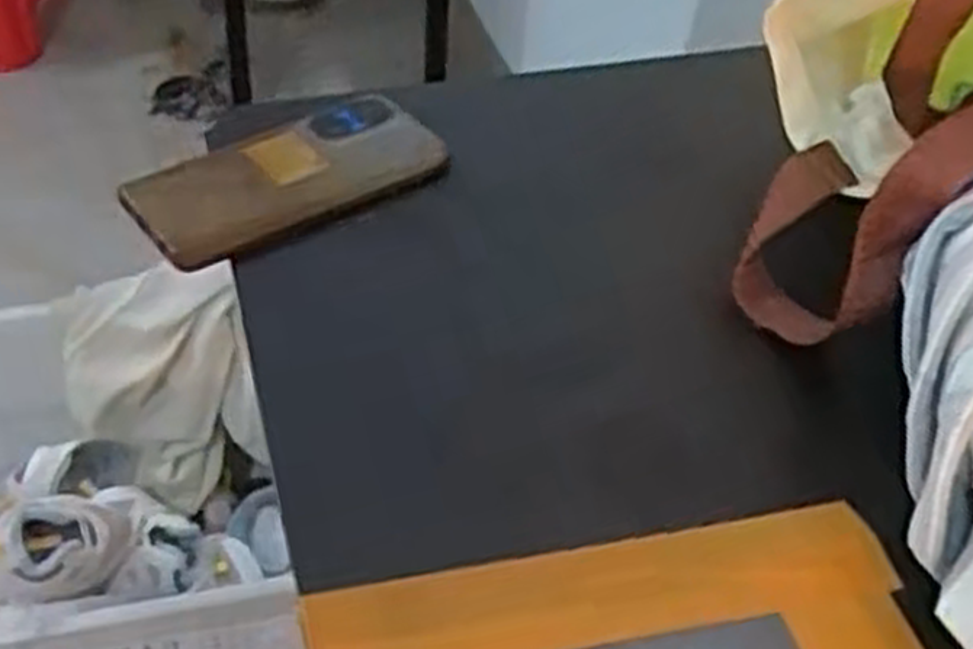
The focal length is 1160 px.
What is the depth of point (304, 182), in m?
0.599
